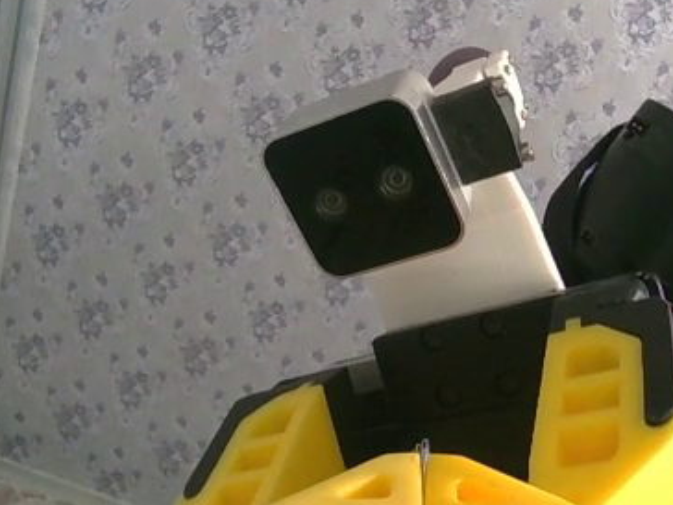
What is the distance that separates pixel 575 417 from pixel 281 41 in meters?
0.57

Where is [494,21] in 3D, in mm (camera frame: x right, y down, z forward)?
(135, -197, 602)

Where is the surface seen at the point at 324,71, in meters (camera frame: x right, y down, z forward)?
(-0.010, -0.162, 0.647)

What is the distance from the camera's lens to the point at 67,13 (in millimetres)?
677

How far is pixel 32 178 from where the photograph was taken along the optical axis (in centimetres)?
74.0

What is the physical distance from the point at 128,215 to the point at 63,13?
19.4cm

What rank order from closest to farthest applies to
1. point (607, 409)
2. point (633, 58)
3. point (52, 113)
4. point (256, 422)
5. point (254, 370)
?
point (607, 409), point (256, 422), point (633, 58), point (52, 113), point (254, 370)

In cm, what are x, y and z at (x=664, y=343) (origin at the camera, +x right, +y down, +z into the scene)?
(6.3, 1.7, 13.4)

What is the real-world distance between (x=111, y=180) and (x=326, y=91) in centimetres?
23.2

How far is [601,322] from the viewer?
0.489 ft

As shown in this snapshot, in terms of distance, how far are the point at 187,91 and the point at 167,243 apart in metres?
0.15

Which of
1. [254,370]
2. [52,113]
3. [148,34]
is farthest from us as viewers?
[254,370]

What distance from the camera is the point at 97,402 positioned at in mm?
815

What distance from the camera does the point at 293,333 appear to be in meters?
0.74

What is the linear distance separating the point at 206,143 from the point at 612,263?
515 millimetres

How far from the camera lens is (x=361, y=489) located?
82mm

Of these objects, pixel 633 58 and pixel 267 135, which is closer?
pixel 633 58

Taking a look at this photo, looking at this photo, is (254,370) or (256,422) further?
(254,370)

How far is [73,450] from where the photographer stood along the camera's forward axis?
0.84m

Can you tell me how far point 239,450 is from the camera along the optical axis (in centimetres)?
16.5

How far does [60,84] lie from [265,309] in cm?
28.8

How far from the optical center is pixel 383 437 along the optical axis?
0.19 meters

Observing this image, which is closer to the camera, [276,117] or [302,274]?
[276,117]
